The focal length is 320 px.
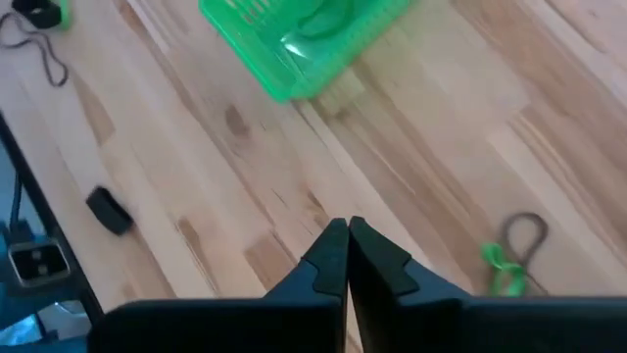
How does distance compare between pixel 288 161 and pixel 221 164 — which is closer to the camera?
pixel 288 161

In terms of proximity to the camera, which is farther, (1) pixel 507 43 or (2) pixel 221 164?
(2) pixel 221 164

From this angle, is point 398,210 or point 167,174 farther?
point 167,174

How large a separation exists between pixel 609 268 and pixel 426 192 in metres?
0.125

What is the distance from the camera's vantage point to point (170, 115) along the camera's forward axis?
1.043ft

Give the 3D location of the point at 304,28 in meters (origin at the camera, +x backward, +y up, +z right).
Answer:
(-0.274, 0.127, -0.014)

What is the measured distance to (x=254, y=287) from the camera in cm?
28.7

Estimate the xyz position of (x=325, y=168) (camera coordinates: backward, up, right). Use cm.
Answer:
(-26.9, 0.7, 0.5)

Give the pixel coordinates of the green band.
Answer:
(507, 264)

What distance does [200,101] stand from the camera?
1.009ft

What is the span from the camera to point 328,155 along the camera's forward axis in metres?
0.268

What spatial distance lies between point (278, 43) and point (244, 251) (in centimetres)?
18.9

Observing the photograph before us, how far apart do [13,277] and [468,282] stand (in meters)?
0.411

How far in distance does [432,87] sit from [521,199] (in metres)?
0.104

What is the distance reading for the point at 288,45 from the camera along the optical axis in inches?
10.97

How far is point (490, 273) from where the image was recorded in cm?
23.0

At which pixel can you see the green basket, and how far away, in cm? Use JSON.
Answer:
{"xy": [305, 39], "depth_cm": 27.3}

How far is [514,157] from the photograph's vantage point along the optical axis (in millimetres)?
226

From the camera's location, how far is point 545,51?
0.726ft
